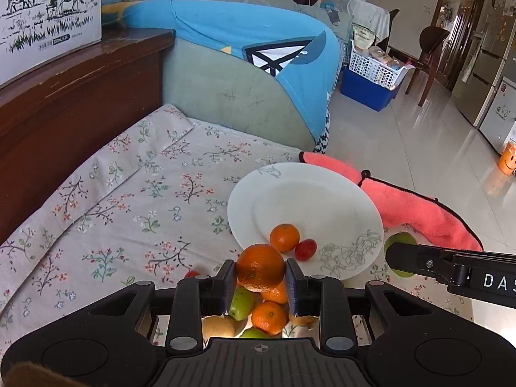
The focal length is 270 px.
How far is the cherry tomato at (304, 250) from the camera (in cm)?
30.2
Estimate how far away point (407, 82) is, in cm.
234.8
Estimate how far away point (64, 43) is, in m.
0.239
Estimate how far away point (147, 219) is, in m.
0.308
